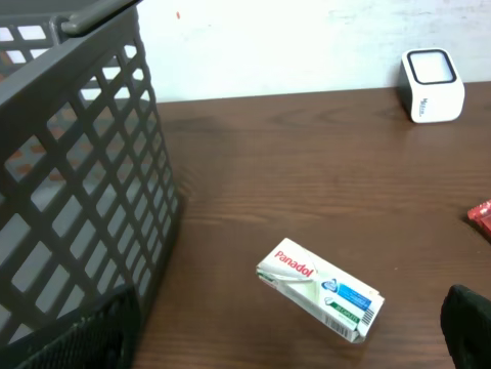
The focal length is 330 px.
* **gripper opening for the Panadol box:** 0.053 metres
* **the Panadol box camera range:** 0.328 metres
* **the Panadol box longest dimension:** 0.126 metres
